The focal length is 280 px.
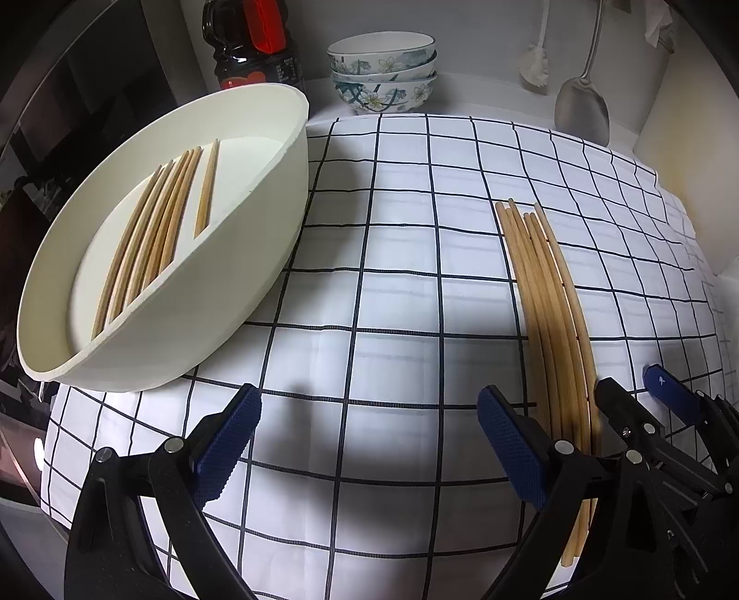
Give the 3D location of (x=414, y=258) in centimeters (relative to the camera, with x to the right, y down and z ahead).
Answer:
(2.9, -3.2, 17.7)

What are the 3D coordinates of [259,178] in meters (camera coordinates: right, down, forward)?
(-0.044, -0.052, 0.098)

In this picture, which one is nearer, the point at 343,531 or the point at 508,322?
the point at 343,531

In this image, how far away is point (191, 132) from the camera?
0.220 metres

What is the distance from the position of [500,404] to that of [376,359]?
0.071m

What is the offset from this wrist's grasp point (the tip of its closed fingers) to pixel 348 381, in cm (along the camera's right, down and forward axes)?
(-1.0, 0.3, 1.1)

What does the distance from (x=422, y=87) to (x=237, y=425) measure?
0.321 m

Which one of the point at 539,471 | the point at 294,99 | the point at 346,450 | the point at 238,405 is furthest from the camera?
the point at 294,99

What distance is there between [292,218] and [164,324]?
0.090m

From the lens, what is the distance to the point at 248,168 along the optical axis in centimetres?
20.3

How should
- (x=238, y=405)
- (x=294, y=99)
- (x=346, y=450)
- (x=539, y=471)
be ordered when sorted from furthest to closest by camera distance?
(x=294, y=99) > (x=346, y=450) > (x=238, y=405) > (x=539, y=471)

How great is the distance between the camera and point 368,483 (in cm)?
11.6

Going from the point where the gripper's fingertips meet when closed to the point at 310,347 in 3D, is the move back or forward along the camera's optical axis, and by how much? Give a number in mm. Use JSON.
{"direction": "forward", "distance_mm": 21}

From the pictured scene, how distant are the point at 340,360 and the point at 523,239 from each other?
0.151 m

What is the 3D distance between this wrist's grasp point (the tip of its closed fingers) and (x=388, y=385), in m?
0.014

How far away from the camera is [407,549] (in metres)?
0.098

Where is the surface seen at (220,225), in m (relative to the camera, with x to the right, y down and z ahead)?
(-0.053, -0.030, 0.088)

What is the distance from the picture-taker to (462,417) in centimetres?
13.0

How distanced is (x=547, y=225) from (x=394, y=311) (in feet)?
0.472

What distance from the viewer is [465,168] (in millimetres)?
221

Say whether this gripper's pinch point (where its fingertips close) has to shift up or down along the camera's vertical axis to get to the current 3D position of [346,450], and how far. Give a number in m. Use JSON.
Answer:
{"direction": "down", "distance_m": 0.034}

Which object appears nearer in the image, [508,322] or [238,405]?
[238,405]

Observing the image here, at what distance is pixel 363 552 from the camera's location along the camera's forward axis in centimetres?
9.8

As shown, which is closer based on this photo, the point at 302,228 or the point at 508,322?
the point at 508,322

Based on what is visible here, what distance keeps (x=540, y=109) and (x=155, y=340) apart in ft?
1.645

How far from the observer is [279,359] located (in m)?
0.149

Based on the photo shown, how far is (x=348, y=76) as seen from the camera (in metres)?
0.214
